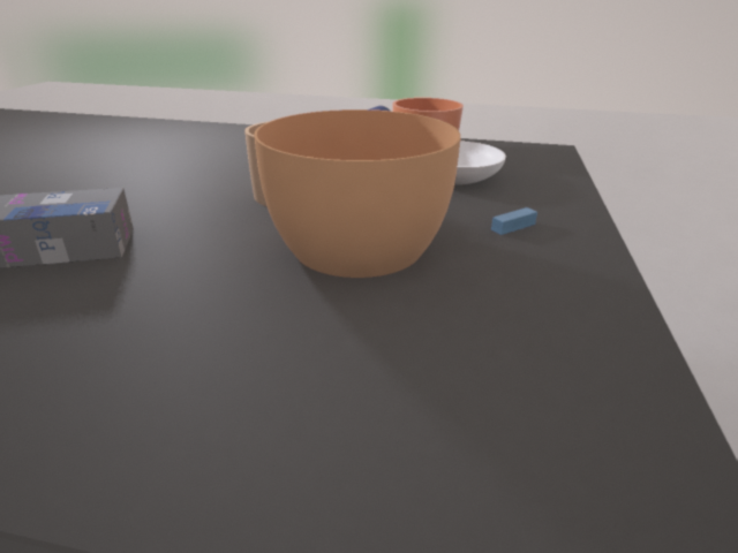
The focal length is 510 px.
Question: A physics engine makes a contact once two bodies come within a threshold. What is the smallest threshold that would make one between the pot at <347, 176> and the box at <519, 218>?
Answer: 2.9 inches

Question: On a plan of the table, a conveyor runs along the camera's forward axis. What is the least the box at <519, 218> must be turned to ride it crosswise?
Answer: 33°

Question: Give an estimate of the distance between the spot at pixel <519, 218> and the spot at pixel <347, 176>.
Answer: 9.8 inches

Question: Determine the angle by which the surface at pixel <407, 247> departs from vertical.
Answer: 21°

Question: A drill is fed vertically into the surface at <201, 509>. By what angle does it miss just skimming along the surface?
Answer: 90°

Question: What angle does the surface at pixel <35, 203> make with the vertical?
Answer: 90°

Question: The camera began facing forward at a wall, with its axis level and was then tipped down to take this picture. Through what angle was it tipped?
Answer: 30°

